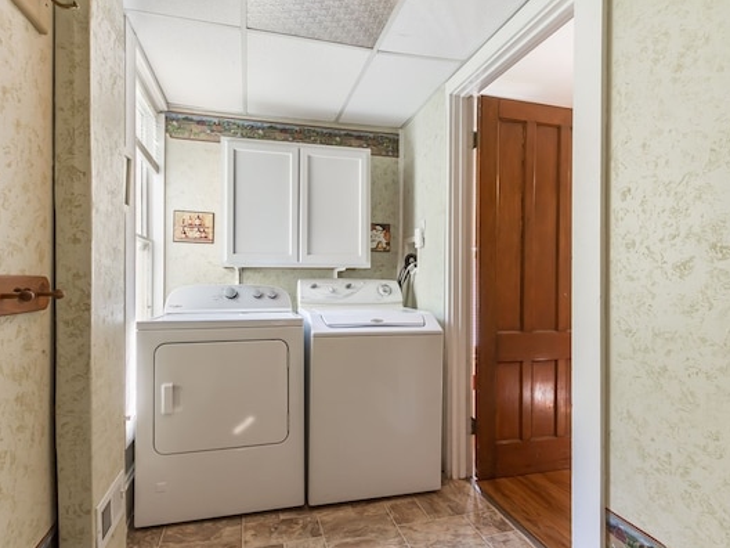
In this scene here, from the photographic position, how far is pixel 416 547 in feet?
5.29

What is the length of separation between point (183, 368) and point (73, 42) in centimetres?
129

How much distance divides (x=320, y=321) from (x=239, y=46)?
145 centimetres

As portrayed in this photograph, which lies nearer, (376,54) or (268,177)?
(376,54)

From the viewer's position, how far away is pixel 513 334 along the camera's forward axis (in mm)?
2203

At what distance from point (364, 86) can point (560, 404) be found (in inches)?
89.5

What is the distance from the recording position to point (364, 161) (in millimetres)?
2572

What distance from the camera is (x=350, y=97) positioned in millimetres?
2421

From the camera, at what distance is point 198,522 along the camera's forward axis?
5.67 ft

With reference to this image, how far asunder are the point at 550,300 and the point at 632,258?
1.21 metres

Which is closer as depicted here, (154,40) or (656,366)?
(656,366)

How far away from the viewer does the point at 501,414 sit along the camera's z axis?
2.20 m

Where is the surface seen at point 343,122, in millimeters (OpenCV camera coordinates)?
(-169, -1128, 2797)

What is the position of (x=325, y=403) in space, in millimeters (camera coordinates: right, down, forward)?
(-204, 652, 1874)

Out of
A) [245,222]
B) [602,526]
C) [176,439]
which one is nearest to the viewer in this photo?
[602,526]

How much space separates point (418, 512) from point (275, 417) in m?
0.85

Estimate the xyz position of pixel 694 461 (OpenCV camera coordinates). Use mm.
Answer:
(816, 466, 965)

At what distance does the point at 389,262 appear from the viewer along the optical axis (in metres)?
2.92

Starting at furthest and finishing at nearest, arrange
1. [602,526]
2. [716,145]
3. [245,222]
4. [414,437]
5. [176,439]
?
[245,222], [414,437], [176,439], [602,526], [716,145]

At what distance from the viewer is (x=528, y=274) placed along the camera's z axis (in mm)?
2241

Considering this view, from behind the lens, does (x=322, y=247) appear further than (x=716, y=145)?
Yes

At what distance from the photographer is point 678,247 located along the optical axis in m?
1.02

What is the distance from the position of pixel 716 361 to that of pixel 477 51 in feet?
5.59
